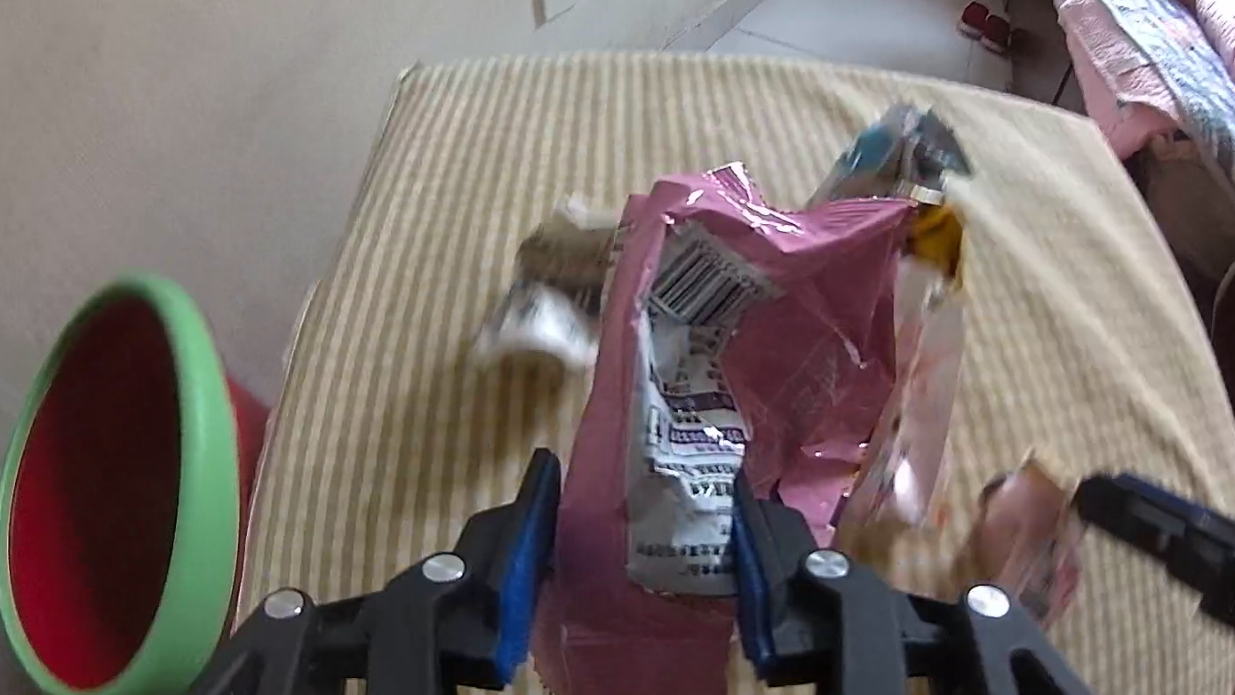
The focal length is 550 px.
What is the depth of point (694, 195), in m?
0.114
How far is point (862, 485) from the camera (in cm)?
16.1
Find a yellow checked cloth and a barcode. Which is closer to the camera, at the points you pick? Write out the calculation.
Yellow checked cloth: pixel (1088, 363), depth ≈ 21.0 cm
Barcode: pixel (698, 287), depth ≈ 11.3 cm
Compare the depths: 11.3 < 21.0
Answer: barcode
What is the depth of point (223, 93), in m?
0.331
